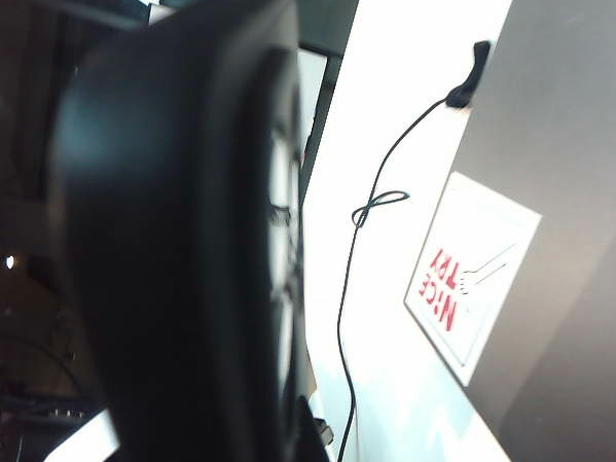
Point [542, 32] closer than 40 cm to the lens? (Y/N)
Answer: Y.
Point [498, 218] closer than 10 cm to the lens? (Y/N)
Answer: N.
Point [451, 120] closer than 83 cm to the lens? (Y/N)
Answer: Y.
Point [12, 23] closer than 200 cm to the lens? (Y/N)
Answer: N.
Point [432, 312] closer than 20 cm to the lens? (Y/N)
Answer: N.
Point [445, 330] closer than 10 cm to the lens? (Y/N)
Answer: N.
